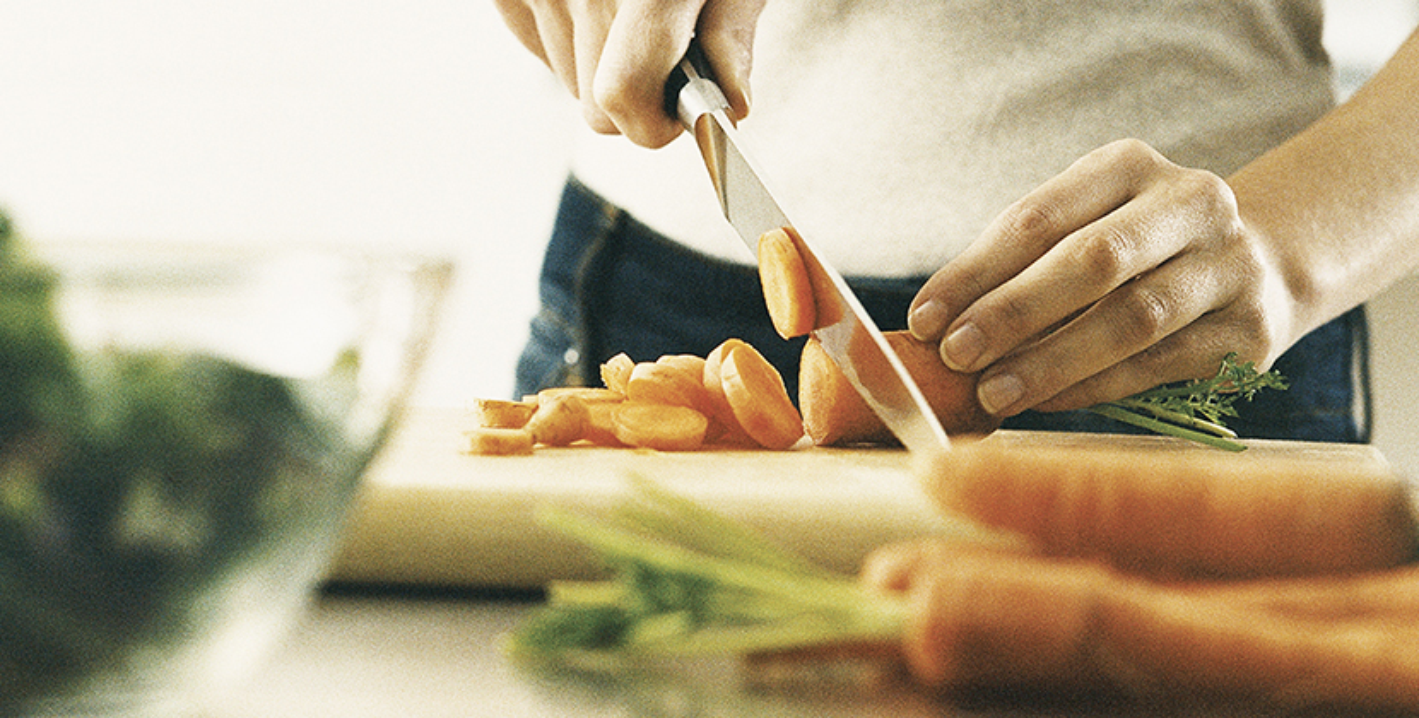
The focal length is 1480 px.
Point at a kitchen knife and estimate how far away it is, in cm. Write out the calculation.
Pixel: (826, 281)
Endpoints: (672, 72), (929, 448)
Apparent size = sqrt((929 - 672)^2 + (448 - 72)^2) = 455 px
Real size ≈ 16.8 cm
Depth = focal length * real size / apparent size = 1480 * 16.8 / 455 = 54.6 cm
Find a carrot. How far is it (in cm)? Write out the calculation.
Pixel: (857, 416)
Endpoints: (799, 397), (975, 395)
Apparent size = sqrt((975 - 799)^2 + (397 - 395)^2) = 176 px
Real size ≈ 7.0 cm
Depth = focal length * real size / apparent size = 1480 * 7.0 / 176 = 58.9 cm
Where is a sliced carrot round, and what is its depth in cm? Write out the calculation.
Pixel: (785, 284)
Endpoints: (771, 229), (799, 335)
Apparent size = sqrt((799 - 771)^2 + (335 - 229)^2) = 110 px
Real size ≈ 4.1 cm
Depth = focal length * real size / apparent size = 1480 * 4.1 / 110 = 55.2 cm
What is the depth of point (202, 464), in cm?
28.5
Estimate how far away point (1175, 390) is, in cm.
61.5
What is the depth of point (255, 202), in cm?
29.8
